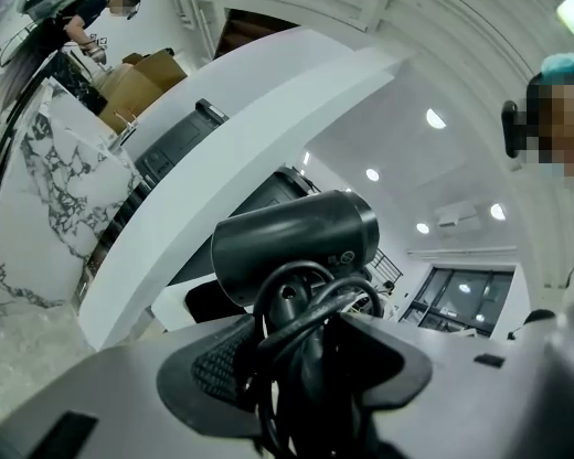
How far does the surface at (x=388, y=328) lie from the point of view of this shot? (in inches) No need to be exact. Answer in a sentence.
The camera is separated from the surface at (x=388, y=328) by 2 inches.
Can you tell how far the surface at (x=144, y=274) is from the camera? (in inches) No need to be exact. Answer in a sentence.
Along the camera's viewing axis, the surface at (x=144, y=274) is 20 inches out.
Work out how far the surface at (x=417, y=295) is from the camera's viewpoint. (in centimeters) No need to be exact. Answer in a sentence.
The surface at (x=417, y=295) is at a depth of 528 centimeters.
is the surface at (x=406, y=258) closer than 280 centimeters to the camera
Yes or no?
no
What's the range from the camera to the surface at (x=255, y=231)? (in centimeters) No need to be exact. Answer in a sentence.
In this image, the depth of the surface at (x=255, y=231) is roughly 10 centimeters.
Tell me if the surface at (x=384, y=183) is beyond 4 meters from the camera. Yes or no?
yes
